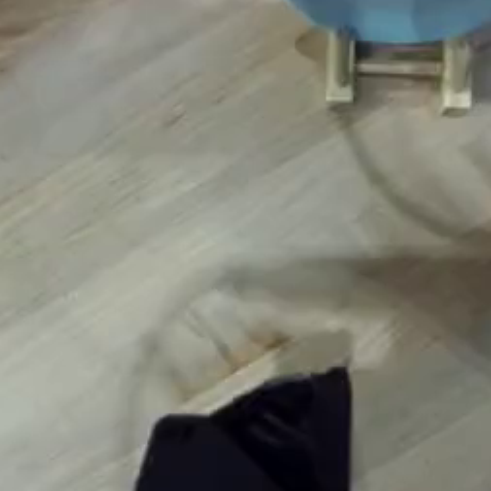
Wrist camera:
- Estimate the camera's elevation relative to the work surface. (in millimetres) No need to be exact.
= 416
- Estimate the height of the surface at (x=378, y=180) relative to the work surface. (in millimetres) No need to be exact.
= 0
